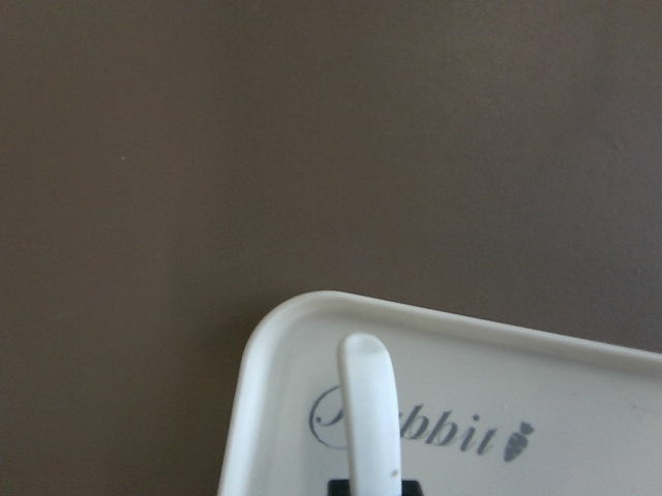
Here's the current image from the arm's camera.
Question: i need the depth for the surface at 634,402
In centimeters, please. Tell me briefly.
Answer: 18.5 centimeters from the camera.

Question: Give me the range from the camera to the surface at 221,216. In centimeters, please. Tell me briefly.
Answer: About 20.7 centimeters.

Question: Give me the depth of the surface at 581,129. In centimeters, please. Tell me briefly.
Answer: Around 19.5 centimeters.

Question: Give me the depth of the surface at 106,316. In centimeters, please. Tell me briefly.
Answer: Around 20.9 centimeters.

Question: Along the viewing direction, how far away is the surface at 565,326? In centimeters, please. Tell me briefly.
Answer: I'd say 19.1 centimeters.

